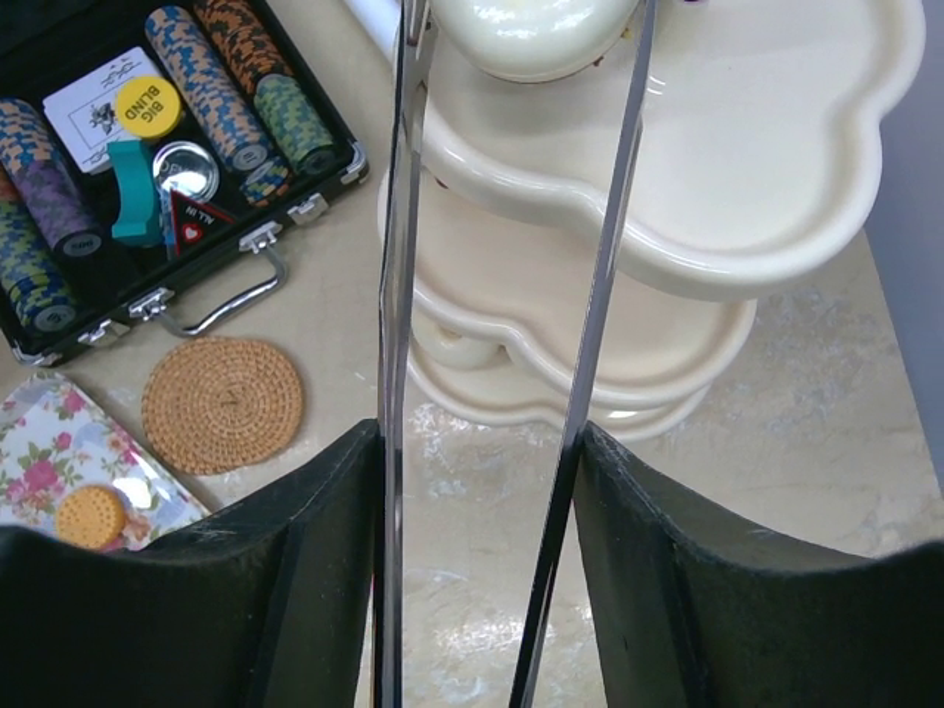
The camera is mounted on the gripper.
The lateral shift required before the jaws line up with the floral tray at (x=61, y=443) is 327 mm to the left.
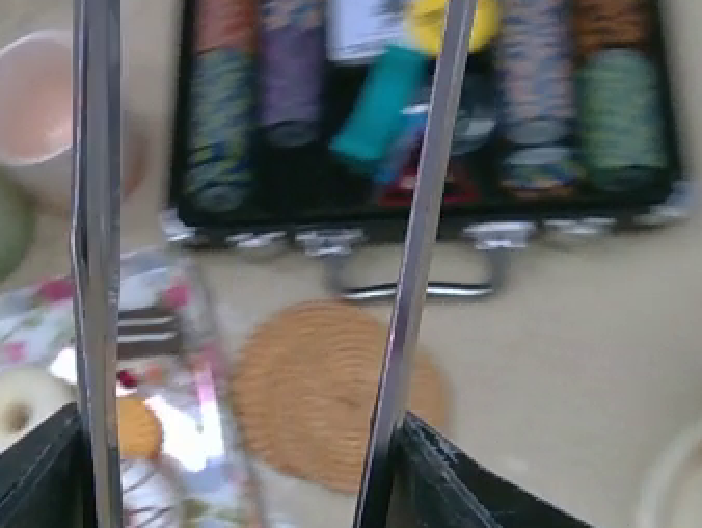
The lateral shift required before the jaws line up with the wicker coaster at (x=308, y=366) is 38 mm to the right.
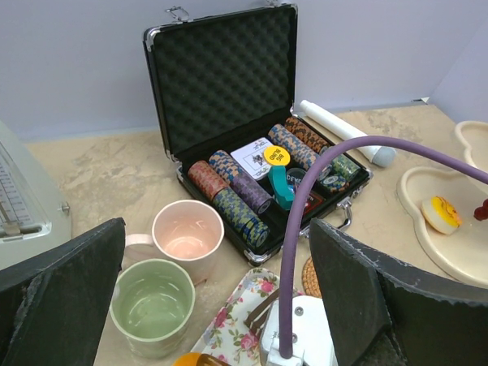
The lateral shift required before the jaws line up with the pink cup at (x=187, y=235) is 57 mm to the left.
